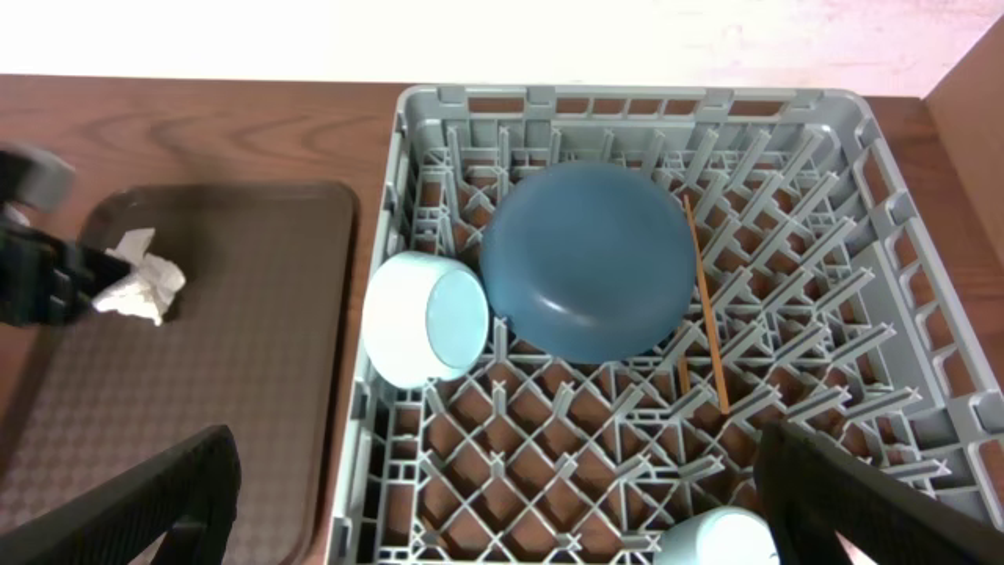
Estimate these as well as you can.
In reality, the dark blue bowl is 183 millimetres wide.
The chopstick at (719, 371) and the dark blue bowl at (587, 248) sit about 170 millimetres from each other.
